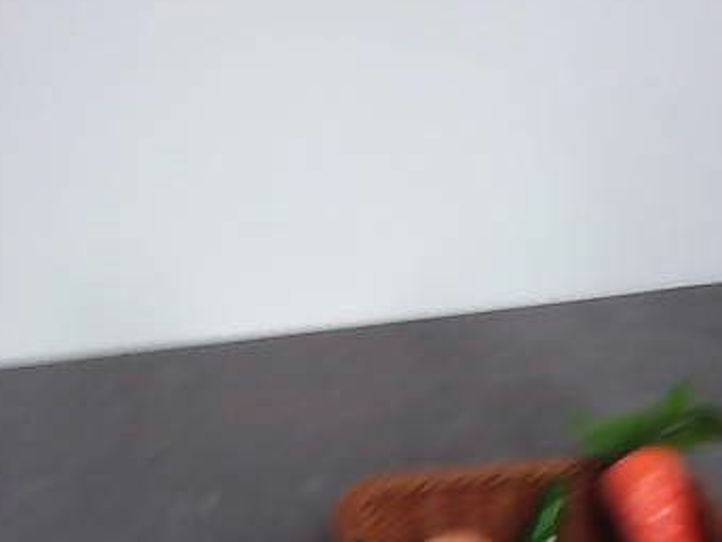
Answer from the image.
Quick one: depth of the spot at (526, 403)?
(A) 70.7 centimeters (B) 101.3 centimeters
(A) 70.7 centimeters
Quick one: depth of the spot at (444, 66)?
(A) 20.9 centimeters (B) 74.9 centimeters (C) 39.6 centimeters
(B) 74.9 centimeters
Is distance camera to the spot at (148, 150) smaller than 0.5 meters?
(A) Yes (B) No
(B) No
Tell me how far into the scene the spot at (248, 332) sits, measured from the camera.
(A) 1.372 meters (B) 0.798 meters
(B) 0.798 meters
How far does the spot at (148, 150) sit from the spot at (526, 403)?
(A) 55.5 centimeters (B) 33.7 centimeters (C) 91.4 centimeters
(B) 33.7 centimeters
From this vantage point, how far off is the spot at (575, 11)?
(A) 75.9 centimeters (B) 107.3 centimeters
(A) 75.9 centimeters
